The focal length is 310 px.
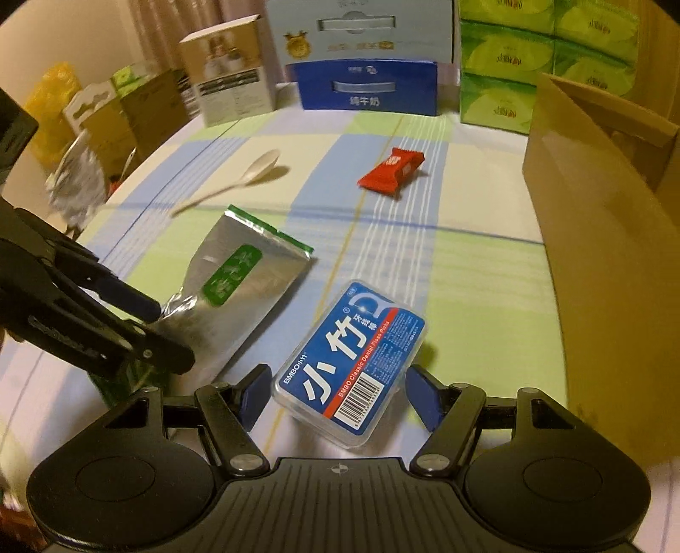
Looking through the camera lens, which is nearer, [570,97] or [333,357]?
[333,357]

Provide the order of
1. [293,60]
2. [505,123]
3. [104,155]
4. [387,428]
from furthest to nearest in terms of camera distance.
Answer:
[104,155] → [293,60] → [505,123] → [387,428]

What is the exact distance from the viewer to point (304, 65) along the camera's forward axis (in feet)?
1.33

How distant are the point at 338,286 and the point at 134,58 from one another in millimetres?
2102

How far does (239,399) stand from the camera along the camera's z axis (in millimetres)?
98

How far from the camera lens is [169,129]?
1.07 m

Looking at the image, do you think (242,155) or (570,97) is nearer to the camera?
(570,97)

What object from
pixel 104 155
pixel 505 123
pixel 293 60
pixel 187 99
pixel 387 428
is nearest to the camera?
pixel 387 428

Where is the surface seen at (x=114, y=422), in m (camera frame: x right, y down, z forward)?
(-0.058, 0.033, 0.062)

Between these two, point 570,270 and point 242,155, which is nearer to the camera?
point 570,270

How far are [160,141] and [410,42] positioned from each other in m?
1.10

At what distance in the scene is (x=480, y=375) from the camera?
185 mm

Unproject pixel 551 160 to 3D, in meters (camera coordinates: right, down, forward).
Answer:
(0.186, -0.117, 0.214)

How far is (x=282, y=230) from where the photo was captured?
0.29 m

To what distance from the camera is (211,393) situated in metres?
0.09

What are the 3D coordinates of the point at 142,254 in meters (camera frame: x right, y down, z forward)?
(-0.218, -0.045, 0.303)

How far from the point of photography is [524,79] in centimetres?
30.0

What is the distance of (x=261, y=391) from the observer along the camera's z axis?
0.385 feet

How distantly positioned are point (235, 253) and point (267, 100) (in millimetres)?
403

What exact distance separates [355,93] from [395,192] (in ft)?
0.80

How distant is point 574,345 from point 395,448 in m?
0.13

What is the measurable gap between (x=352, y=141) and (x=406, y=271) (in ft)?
0.77

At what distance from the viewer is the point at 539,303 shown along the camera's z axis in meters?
0.21
